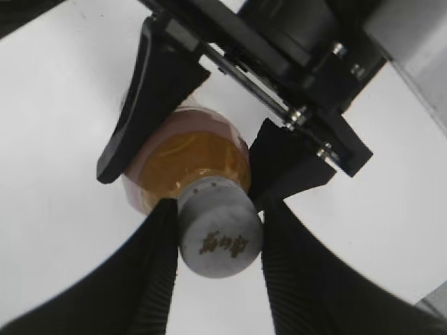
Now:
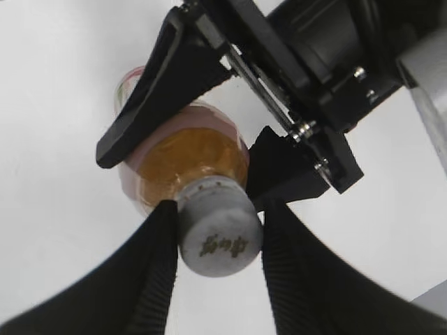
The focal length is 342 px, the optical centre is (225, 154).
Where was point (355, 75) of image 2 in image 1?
[334, 52]
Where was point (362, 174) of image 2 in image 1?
[371, 154]
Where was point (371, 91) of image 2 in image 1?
[356, 65]
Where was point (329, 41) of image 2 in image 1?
[302, 22]
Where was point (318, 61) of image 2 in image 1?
[295, 44]
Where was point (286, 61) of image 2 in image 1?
[261, 50]
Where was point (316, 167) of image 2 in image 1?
[318, 153]
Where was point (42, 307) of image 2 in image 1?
on the gripper
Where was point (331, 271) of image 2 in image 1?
on the gripper
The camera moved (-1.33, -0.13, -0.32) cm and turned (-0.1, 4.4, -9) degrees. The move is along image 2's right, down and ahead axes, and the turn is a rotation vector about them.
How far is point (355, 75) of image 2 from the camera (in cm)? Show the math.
In image 1: (334, 52)
Lens distortion: small
With the camera's turn undone = (334, 52) rotated by (0.1, -4.4, 9) degrees = (320, 70)
Shift in x = 320 - 355 = -35 px
Pixels from centre = 320 - 225 = 95 px
Depth = (focal length × move right - pixels from centre × move ahead) / shift = (342 × (-1.33) - 95 × (-0.32)) / (-35) = (-454.86 - (-30.4)) / (-35) = -424.46 / (-35) = 12.1 cm
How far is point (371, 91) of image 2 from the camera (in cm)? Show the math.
In image 1: (356, 65)
Lens distortion: small
With the camera's turn undone = (356, 65) rotated by (0.1, -4.4, 9) degrees = (339, 86)
Shift in x = 339 - 371 = -32 px
Pixels from centre = 339 - 225 = 114 px
Depth = (focal length × move right - pixels from centre × move ahead) / shift = (342 × (-1.33) - 114 × (-0.32)) / (-32) = (-454.86 - (-36.48)) / (-32) = -418.38 / (-32) = 13.1 cm
